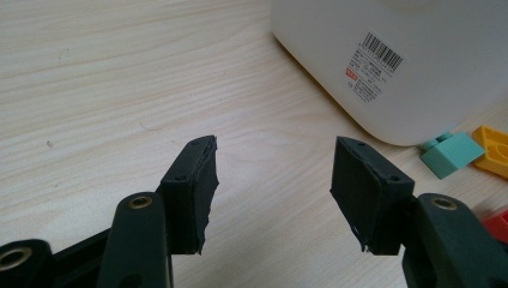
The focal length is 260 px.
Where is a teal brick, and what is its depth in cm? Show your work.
Pixel: (452, 155)
Edge pixels: (429, 168), (473, 140)
Size in pixels = √((473 - 429)² + (168 - 140)²) = 52 px
Physical size ≈ 3.5 cm
Distance = focal length × physical size / size in pixels = 260 × 3.5 / 52 = 17.5 cm
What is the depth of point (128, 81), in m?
0.186
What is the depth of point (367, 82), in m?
0.154
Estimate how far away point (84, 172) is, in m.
0.144
